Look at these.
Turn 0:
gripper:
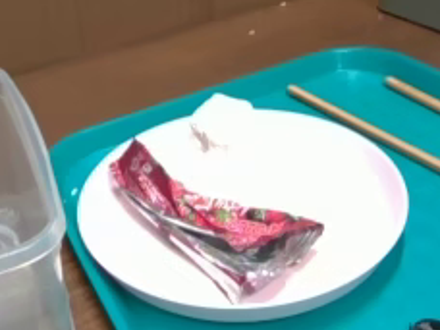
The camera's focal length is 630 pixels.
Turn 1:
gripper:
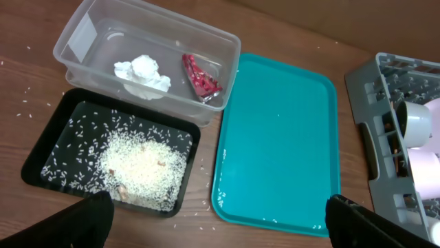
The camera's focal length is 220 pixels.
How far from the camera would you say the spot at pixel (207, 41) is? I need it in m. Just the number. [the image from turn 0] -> 0.624
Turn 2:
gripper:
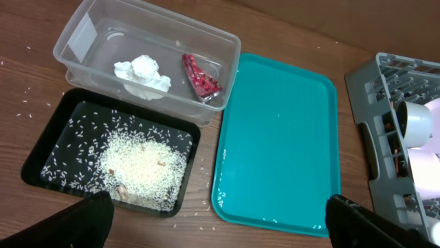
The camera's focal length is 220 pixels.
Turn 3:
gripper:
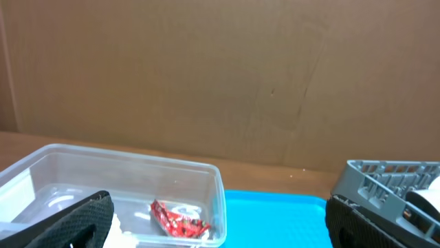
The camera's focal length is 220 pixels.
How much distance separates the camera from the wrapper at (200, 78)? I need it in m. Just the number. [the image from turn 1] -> 0.512
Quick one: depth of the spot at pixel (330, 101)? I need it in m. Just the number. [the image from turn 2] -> 0.610
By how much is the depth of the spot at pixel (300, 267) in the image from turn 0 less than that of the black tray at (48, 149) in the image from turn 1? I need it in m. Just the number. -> 0.053
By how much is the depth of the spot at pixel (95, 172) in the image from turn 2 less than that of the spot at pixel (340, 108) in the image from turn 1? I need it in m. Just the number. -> 0.206
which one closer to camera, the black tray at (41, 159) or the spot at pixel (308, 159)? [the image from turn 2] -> black tray at (41, 159)
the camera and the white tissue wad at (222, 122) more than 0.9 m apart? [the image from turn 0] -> No.
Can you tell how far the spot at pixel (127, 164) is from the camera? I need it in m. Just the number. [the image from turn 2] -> 0.434
